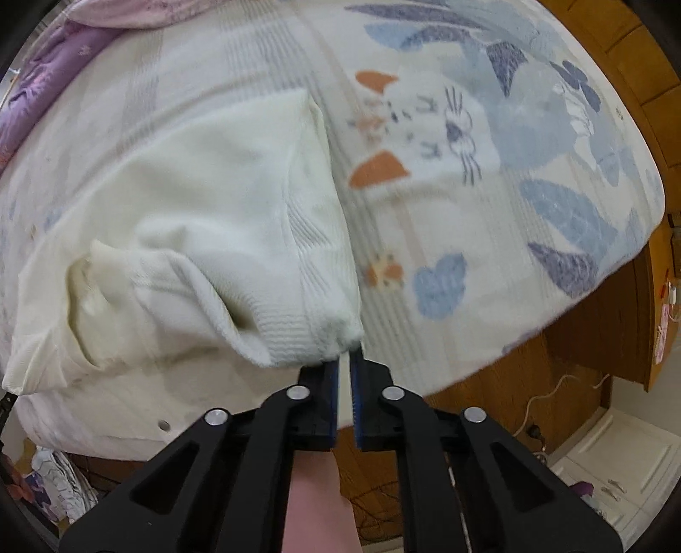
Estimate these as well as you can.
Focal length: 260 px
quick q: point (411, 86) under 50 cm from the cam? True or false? true
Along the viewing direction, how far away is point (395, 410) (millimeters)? Its depth is about 73 mm.
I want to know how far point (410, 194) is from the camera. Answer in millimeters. That's 259 mm.
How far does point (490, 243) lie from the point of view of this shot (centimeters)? It's roughly 26.3 cm from the lens.
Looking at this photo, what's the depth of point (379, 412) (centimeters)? Roughly 7.5 cm from the viewpoint.
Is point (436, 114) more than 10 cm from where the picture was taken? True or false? true
